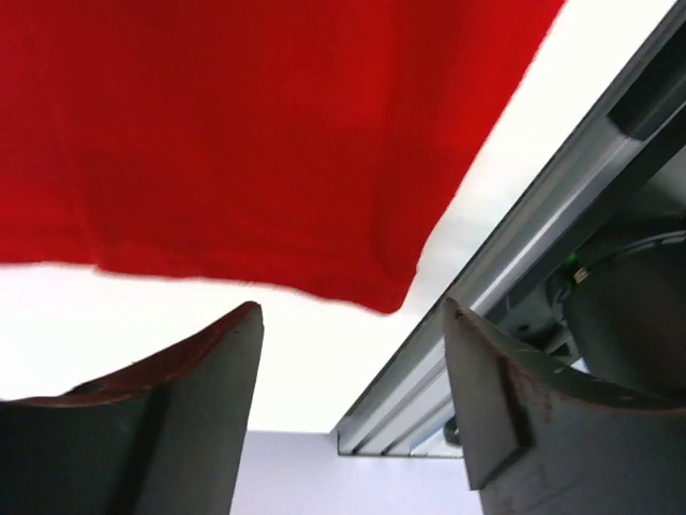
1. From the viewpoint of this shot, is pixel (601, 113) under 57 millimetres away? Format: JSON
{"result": false}
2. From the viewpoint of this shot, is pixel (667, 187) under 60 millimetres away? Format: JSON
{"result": false}
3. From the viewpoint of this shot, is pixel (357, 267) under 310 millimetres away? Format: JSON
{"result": true}
